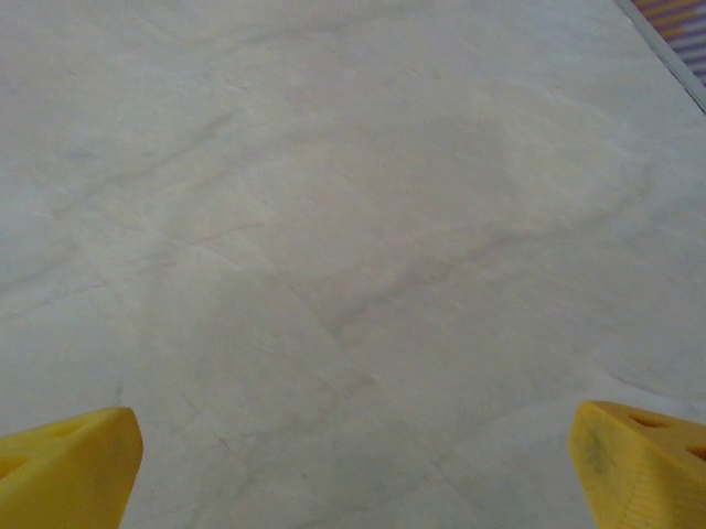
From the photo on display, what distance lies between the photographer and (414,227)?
0.624 feet

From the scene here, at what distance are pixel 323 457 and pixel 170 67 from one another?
21.3 centimetres

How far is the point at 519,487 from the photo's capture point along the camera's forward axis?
0.145 m

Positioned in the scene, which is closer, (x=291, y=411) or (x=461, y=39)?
(x=291, y=411)

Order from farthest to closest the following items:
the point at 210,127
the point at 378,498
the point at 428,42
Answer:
the point at 428,42 > the point at 210,127 > the point at 378,498

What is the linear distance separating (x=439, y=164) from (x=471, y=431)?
0.392ft

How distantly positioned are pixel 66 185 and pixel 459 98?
19.7 centimetres

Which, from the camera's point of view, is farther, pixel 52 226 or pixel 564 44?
pixel 564 44

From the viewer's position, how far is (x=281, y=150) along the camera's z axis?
0.209m

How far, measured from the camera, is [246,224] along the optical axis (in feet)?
0.624

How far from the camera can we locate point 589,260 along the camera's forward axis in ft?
0.604

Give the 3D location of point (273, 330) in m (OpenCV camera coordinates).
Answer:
(-0.029, 0.025, 0.169)

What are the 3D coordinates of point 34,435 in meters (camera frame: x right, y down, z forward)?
(-0.057, 0.031, 0.078)

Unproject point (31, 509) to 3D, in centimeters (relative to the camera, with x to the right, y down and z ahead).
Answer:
(-4.7, 3.7, 6.4)

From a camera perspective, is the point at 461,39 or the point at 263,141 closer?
the point at 263,141

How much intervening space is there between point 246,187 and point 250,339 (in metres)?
0.072

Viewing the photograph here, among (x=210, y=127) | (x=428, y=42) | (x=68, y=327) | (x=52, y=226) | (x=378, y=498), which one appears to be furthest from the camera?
(x=428, y=42)

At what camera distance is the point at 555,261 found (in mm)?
184

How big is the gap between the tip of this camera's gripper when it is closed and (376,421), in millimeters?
65

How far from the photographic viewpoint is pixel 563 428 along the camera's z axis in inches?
6.06

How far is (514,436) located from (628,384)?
0.163 ft

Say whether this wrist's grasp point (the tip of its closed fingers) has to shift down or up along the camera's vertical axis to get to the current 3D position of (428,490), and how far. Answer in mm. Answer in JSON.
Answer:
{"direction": "down", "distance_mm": 41}

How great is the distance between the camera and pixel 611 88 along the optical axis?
0.229 meters

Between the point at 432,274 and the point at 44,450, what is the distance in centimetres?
14.1

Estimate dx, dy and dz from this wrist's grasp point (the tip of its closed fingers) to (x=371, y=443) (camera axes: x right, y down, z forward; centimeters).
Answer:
(0.7, 2.7, 5.8)

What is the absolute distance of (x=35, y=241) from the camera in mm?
185

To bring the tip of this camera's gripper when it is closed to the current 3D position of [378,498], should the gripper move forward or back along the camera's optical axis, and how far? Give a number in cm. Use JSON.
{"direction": "forward", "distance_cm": 5.1}
